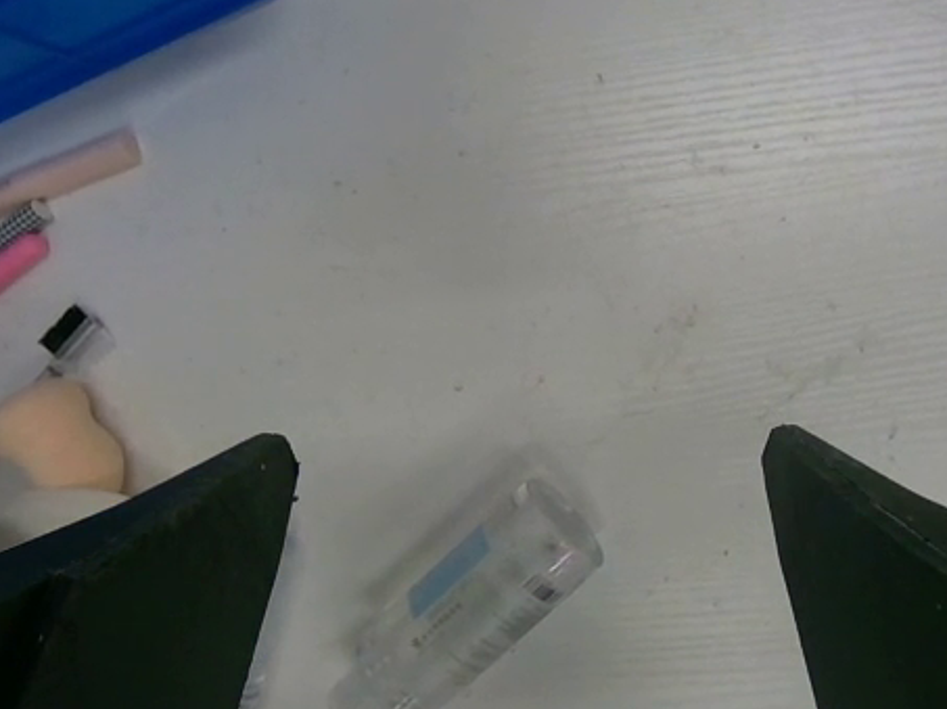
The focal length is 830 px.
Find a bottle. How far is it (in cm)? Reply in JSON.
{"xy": [536, 551], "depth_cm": 28.8}
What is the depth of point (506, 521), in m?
0.29
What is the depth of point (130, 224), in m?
0.34
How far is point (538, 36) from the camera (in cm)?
31.2
